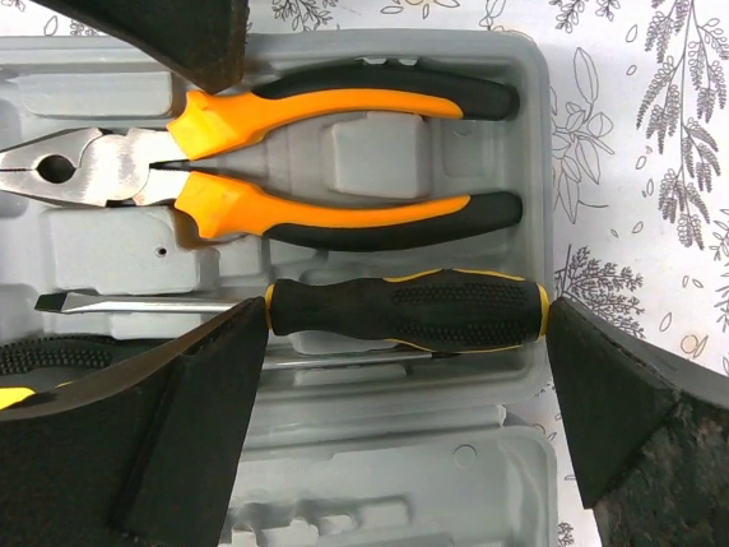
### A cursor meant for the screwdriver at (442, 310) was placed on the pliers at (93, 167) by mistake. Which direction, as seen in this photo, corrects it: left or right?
right

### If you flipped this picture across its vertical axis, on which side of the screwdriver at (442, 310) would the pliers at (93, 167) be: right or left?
right

